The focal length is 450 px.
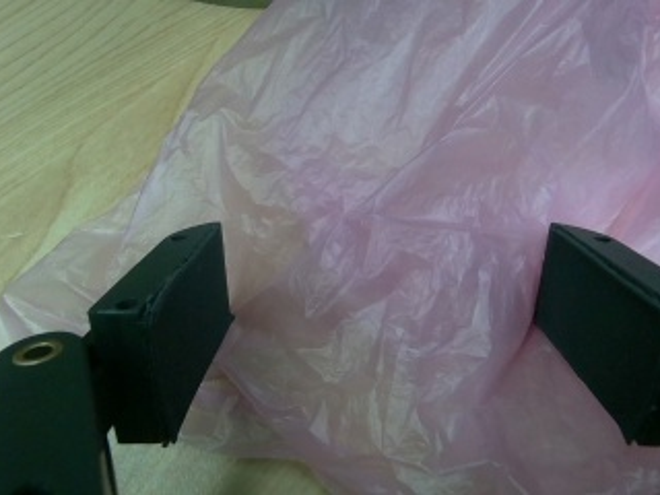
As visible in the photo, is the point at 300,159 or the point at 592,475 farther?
the point at 300,159

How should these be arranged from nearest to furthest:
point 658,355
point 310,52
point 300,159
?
1. point 658,355
2. point 300,159
3. point 310,52

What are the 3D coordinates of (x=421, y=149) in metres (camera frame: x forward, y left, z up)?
(0.116, -0.024, 0.026)

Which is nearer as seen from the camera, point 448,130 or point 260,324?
point 260,324

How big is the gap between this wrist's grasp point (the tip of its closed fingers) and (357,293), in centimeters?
1.9

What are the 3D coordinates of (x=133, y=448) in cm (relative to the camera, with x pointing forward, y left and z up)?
(9.2, 4.0, -4.1)

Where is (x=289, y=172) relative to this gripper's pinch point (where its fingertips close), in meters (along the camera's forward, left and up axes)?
(0.000, 0.024, 0.025)

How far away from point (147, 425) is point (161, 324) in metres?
0.016

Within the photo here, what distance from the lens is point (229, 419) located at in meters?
0.086

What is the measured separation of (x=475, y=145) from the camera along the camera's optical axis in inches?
4.56

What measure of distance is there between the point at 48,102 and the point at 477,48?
0.436 ft

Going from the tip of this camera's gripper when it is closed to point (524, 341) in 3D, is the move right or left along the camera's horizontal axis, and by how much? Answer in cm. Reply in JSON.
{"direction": "right", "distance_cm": 2.6}

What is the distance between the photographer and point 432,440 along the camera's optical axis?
83mm

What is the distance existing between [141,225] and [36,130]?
5.8cm

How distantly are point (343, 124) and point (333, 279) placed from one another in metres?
0.048

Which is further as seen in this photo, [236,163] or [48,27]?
[48,27]

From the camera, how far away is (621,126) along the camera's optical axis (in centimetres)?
11.7

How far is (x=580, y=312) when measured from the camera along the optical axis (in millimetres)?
80

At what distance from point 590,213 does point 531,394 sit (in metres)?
0.047

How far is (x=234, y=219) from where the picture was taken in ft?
0.342

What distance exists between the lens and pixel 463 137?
118mm

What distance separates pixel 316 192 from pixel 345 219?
0.011 metres

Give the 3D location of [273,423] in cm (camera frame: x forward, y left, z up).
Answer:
(8.5, 1.1, -3.4)

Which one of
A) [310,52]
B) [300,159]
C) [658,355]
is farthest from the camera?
[310,52]

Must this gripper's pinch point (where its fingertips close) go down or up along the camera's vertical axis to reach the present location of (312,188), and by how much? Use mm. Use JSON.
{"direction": "up", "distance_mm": 21}

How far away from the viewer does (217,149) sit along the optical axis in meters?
0.116

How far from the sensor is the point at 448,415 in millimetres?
84
